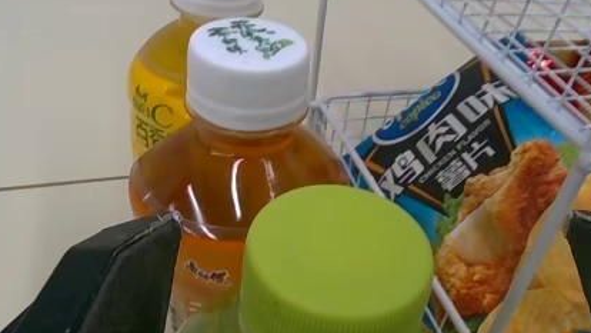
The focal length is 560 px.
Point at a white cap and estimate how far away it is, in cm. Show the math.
Position in the image: (249, 65)
Edge pixels: (187, 75), (307, 75)
Apparent span = 307 - 187 = 120 px
Real span ≈ 2.8 cm
Depth = focal length * real span / apparent span = 560 * 2.8 / 120 = 13.1 cm
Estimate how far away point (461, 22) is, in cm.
16.4
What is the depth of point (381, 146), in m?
0.28
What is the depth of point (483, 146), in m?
0.23
